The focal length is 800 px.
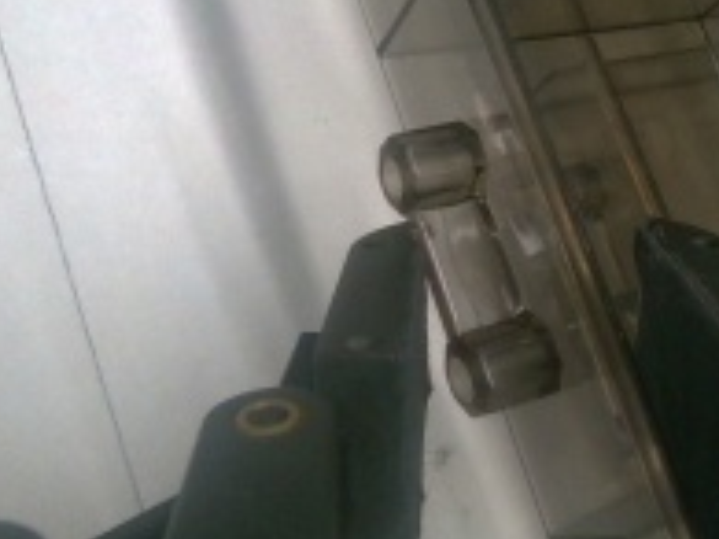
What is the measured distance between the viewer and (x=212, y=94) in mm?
149

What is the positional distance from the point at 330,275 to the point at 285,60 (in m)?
0.043

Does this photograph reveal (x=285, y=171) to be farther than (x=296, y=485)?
Yes

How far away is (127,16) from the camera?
14.9cm

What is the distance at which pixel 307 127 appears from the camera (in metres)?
0.152

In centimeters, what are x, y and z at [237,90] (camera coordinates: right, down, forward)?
(-2.2, -3.3, 15.1)

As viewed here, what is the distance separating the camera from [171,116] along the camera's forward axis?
146mm

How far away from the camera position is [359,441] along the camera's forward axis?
72mm

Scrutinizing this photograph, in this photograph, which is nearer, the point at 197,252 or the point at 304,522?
the point at 304,522

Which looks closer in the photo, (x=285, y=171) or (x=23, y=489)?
(x=23, y=489)

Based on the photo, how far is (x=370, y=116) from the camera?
6.14 inches

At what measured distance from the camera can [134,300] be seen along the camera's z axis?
0.446 feet

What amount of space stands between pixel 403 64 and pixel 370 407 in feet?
0.342

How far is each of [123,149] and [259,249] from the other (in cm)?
2.8

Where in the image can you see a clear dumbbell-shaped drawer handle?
(470, 267)

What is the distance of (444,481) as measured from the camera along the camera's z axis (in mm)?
140

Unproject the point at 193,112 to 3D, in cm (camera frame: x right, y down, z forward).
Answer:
(-2.9, -2.8, 14.7)
